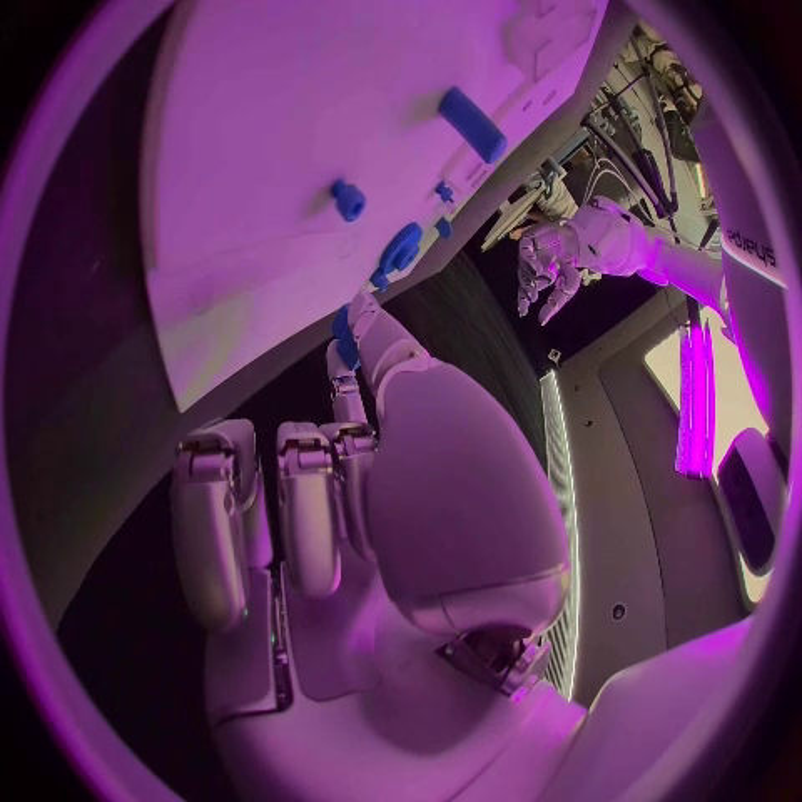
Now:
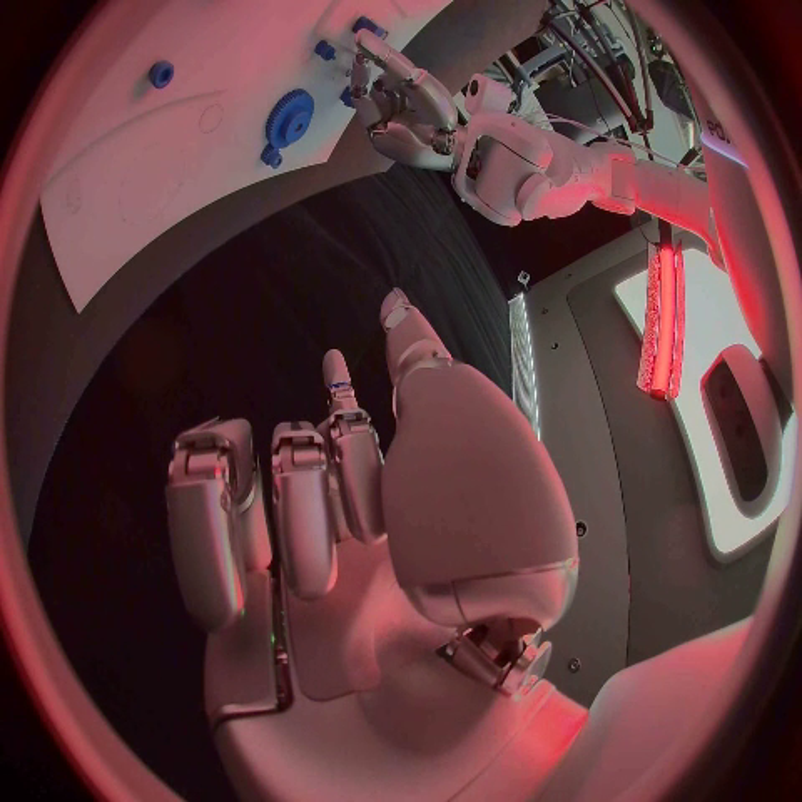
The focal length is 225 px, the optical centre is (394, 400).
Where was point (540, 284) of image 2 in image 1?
[571, 360]
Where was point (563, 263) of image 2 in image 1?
[593, 337]
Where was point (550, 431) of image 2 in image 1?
[587, 513]
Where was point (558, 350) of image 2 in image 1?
[592, 427]
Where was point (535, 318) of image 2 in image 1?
[567, 396]
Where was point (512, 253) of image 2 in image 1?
[543, 332]
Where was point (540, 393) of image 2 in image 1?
[576, 474]
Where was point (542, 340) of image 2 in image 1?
[575, 418]
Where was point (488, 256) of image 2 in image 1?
[520, 337]
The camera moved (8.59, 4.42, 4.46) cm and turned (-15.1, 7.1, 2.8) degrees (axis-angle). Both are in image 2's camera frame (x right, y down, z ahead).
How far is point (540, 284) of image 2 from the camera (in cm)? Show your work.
Match in image 1: (571, 360)
Lens distortion: too large to triangulate
Depth ≈ 245.8 cm
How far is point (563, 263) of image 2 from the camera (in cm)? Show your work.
Match in image 1: (593, 337)
Lens distortion: too large to triangulate
Depth ≈ 229.1 cm
